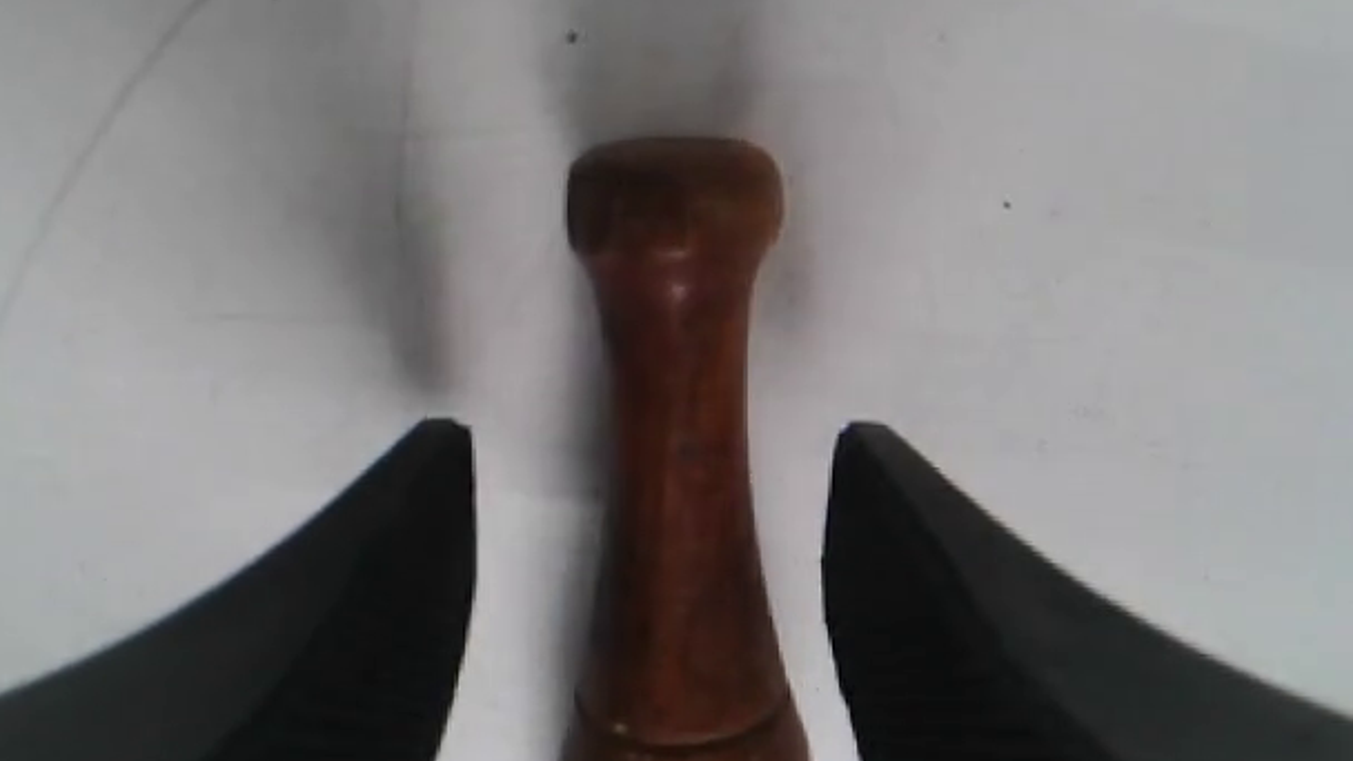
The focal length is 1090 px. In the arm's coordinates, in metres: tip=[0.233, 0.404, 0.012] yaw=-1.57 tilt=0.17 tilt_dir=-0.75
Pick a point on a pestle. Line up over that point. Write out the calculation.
Pestle: pixel (682, 495)
Where the gripper would land: (652, 560)
Offset right in the picture ≈ 0.003 m
Offset up in the picture ≈ 0.009 m
Picture right, in the arm's axes = (cos(yaw), sin(yaw)) = (cos(-1.57), sin(-1.57)) = (0.001, -1.000)
Picture up, in the arm's axes = (-sin(yaw), cos(yaw)) = (1.000, 0.001)
Move = offset right × picture right + offset up × picture up = 0.003 × (0.001, -1.000) + 0.009 × (1.000, 0.001) = (0.009, -0.003) m
New position = tip + move = (0.233, 0.404) + (0.009, -0.003) = (0.242, 0.401) m
Distance to move = √(0.009² + (-0.003)²) = 0.009 m
Lined up before moving (within 0.02 m)? 0.009 < 0.02, so yes
